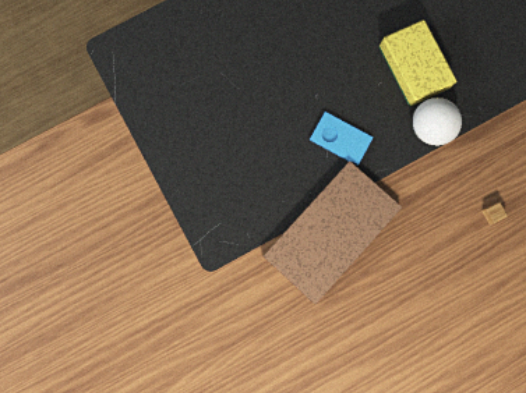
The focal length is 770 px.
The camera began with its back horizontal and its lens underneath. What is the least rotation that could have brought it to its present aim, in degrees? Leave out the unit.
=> 7
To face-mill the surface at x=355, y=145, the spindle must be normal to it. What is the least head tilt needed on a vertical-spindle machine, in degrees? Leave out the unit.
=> 0
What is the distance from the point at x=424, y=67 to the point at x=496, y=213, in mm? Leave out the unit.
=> 228
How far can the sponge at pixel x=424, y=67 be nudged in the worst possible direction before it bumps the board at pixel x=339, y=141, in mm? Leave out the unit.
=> 74
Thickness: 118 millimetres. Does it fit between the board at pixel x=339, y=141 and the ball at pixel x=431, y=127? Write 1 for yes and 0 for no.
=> 0
